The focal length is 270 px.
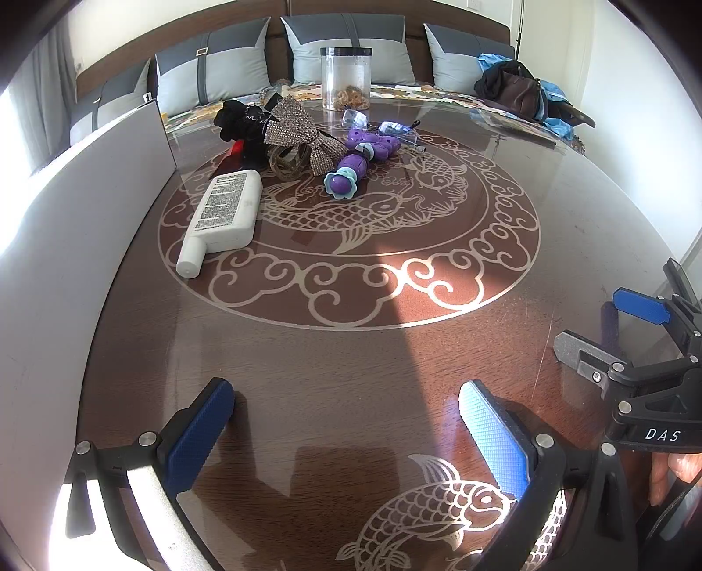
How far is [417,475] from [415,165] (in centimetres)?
25.3

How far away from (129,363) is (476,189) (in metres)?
0.299

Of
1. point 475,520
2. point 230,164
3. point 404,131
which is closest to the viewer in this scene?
point 475,520

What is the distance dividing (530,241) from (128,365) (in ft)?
0.953

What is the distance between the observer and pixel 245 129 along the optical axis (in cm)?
20.9

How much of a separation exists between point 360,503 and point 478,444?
0.169 ft

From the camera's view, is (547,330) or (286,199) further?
(286,199)

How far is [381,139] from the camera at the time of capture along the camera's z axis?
0.759 ft

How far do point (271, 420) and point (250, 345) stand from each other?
39 mm

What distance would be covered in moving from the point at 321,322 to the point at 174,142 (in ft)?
1.461

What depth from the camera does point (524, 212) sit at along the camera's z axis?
0.649 ft

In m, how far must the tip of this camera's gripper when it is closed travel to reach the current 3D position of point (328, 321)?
0.028

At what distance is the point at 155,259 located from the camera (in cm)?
16.3

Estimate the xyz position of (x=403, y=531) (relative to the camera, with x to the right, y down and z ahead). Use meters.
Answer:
(0.024, 0.089, 0.077)

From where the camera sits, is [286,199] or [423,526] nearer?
[423,526]

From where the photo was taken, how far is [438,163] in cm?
24.1

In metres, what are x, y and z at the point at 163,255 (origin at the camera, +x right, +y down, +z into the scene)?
(-0.133, -0.036, 0.165)

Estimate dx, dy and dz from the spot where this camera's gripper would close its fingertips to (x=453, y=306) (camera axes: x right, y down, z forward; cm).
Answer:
(6.0, -3.4, 0.8)

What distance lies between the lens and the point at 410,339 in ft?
0.419

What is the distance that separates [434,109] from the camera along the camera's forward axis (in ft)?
1.313

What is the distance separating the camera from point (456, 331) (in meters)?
0.130

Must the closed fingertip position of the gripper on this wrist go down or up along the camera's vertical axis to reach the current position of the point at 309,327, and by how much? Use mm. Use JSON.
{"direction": "up", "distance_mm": 24}

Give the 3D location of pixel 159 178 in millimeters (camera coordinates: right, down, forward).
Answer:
(-199, -136, 219)

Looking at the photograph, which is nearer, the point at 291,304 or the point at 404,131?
the point at 291,304

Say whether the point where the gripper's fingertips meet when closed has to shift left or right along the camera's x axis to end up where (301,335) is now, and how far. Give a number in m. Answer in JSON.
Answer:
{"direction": "left", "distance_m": 0.021}

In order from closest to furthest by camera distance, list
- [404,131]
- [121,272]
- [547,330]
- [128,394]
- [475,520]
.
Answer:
[475,520] → [128,394] → [547,330] → [121,272] → [404,131]

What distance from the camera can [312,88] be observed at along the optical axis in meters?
0.797
